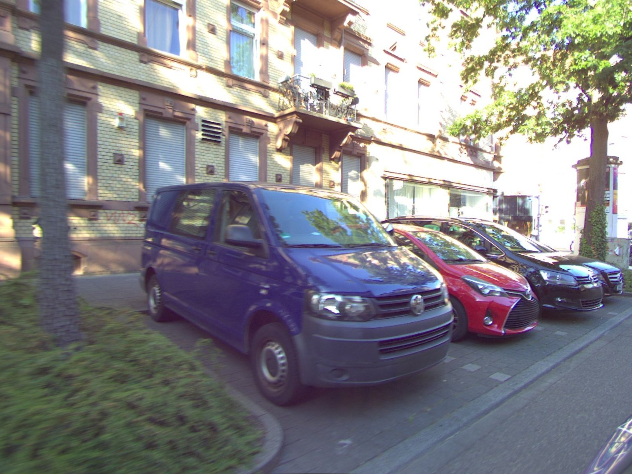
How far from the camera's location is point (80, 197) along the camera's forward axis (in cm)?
885

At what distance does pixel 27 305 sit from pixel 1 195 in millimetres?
4728

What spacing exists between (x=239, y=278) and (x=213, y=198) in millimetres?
1190

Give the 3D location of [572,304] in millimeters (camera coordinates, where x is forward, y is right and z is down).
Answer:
(6241, 4061, 1027)

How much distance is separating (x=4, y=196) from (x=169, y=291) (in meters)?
5.07

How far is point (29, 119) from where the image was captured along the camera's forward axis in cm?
821

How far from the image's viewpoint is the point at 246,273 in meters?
3.67

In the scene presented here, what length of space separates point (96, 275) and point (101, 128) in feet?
10.6

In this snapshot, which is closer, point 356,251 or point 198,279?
point 356,251

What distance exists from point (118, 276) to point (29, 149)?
312cm

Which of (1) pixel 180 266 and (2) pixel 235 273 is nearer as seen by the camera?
(2) pixel 235 273

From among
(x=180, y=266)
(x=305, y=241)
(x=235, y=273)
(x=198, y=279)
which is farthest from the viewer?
(x=180, y=266)

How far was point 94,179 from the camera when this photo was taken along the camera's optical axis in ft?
29.0

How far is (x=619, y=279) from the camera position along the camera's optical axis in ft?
27.1

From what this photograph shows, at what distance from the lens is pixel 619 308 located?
25.1 ft

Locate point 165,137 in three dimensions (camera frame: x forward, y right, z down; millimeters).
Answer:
(10080, -3886, -2467)

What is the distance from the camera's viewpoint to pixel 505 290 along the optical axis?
507 centimetres

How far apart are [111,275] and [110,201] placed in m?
1.67

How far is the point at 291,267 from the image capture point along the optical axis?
126 inches

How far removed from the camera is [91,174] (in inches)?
347

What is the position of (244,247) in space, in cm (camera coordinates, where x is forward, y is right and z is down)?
(374, -68, 10)

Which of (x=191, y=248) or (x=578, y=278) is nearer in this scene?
(x=191, y=248)

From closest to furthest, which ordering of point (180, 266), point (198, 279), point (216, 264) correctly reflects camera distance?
1. point (216, 264)
2. point (198, 279)
3. point (180, 266)
